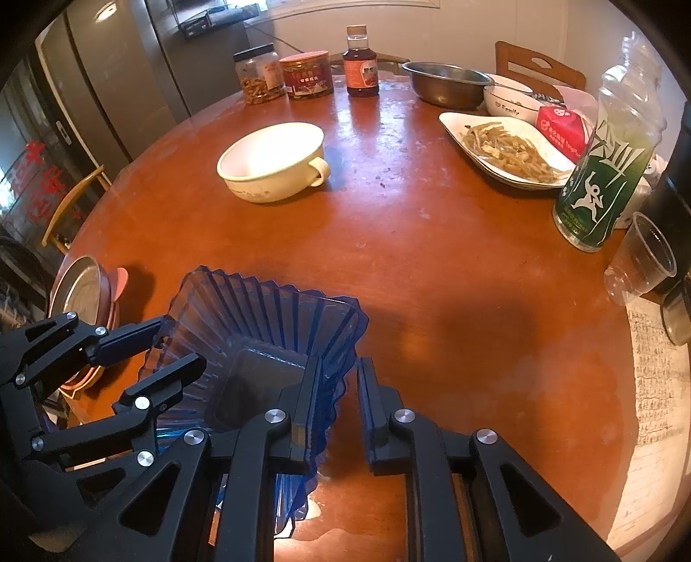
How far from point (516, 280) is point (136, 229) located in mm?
444

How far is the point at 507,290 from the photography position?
0.576 ft

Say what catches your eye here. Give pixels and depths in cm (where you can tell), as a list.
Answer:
- clear blue ribbed dish (259, 320)
- pink plate (80, 289)
- cream handled bowl (272, 160): 27.1 cm

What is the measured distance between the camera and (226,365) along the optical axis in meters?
0.163

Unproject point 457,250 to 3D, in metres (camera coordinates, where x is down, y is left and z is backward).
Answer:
(-0.037, -0.094, -0.199)

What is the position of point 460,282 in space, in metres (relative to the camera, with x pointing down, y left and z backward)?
(-0.010, -0.089, -0.184)

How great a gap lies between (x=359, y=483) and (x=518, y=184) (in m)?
0.296

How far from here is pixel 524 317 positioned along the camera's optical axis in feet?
0.535

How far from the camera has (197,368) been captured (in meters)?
0.128

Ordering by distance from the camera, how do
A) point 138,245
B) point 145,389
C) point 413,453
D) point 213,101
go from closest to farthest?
point 413,453 < point 145,389 < point 138,245 < point 213,101

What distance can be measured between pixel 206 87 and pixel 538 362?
1301 mm

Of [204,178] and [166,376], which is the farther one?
[204,178]

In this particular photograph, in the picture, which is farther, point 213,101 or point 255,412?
point 213,101

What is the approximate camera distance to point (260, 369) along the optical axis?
0.526ft

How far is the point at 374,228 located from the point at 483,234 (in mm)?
96

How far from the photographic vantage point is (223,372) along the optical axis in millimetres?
161

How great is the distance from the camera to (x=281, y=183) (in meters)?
0.218

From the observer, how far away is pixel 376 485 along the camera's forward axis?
12.6cm
